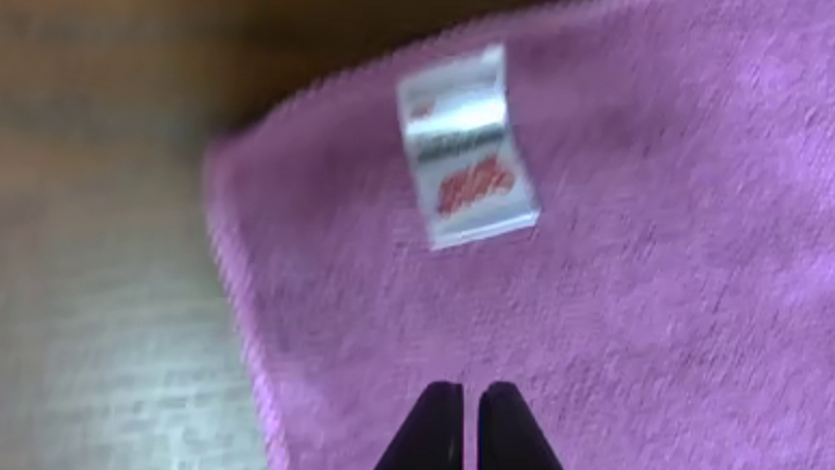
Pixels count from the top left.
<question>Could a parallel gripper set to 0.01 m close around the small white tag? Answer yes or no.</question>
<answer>No.</answer>
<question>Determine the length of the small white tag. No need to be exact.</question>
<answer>In the real world, the longest dimension of the small white tag is about 0.04 m.</answer>
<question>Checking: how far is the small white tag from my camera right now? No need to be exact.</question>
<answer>From where the picture was taken, the small white tag is about 0.14 m away.</answer>
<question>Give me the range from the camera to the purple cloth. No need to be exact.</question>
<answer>The distance from the camera to the purple cloth is 0.16 m.</answer>
